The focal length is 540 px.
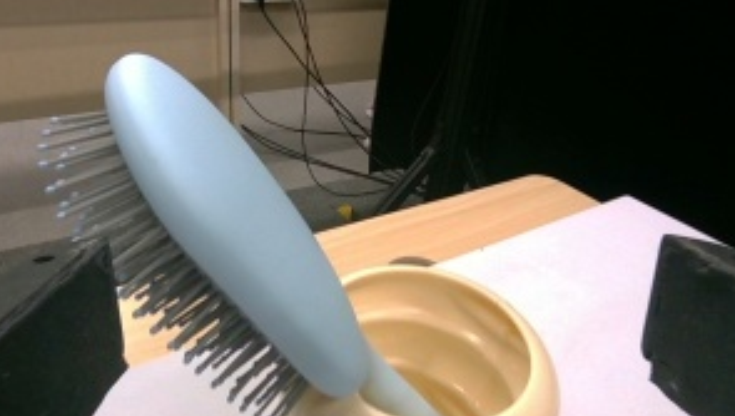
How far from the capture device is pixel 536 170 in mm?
1352

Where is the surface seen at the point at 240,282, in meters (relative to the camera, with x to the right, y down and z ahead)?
(-0.029, 0.017, 0.122)

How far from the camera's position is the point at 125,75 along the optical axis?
119 millimetres

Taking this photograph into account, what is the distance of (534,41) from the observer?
1.28 metres

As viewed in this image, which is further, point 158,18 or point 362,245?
point 158,18

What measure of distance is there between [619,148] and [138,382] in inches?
43.55

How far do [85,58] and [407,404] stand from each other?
1.48 metres

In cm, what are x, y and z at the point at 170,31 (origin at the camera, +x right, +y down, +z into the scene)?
(-54.2, -48.6, 146.2)

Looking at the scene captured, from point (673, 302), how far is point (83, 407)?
0.300ft

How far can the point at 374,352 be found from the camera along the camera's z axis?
0.19 meters

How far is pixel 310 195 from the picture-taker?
1800 millimetres

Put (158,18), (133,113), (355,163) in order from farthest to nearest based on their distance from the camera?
(355,163), (158,18), (133,113)

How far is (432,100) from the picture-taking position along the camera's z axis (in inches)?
59.20

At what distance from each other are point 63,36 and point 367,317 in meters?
1.41

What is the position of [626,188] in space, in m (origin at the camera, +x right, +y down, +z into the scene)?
(0.537, -0.041, 1.152)

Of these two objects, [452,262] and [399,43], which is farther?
[399,43]

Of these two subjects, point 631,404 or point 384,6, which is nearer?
point 631,404

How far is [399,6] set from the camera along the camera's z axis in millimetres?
1376

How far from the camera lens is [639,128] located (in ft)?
3.66

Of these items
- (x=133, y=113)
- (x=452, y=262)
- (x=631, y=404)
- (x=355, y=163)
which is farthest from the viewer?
(x=355, y=163)

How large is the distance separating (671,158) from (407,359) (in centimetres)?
101.5

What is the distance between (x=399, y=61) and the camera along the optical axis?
1.46 metres

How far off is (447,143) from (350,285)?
1269 millimetres
